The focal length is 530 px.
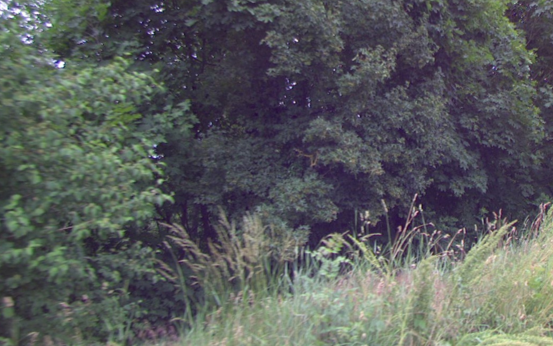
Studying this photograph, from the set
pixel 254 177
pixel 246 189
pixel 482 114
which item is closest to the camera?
pixel 246 189

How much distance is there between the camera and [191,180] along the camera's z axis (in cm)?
784

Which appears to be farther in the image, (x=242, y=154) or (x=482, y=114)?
(x=482, y=114)

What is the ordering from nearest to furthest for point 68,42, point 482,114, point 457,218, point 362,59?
1. point 362,59
2. point 68,42
3. point 482,114
4. point 457,218

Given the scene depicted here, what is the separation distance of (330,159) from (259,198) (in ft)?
5.93

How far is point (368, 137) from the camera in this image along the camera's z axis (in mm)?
6978

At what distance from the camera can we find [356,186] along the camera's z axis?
7587mm

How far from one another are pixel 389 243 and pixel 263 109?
4363mm

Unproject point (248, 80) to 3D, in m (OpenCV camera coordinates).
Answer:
(-0.37, -1.27, 7.71)

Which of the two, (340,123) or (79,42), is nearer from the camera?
(340,123)

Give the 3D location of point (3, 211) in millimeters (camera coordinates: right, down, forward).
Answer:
(-1790, 253, 3872)

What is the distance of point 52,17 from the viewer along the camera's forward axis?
4107 millimetres

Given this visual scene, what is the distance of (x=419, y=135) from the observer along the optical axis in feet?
24.5

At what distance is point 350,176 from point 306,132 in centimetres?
110

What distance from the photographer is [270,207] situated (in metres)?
7.28

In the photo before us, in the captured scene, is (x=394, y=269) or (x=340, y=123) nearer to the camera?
(x=340, y=123)

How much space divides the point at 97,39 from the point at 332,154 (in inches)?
147

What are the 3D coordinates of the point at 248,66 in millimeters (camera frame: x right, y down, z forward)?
(-343, -1333, 7078)

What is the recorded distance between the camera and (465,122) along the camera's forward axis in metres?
9.91

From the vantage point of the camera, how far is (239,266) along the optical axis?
8.92m

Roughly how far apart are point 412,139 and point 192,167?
10.7 feet

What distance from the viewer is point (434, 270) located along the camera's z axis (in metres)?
10.4

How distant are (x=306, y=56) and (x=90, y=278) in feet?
17.1
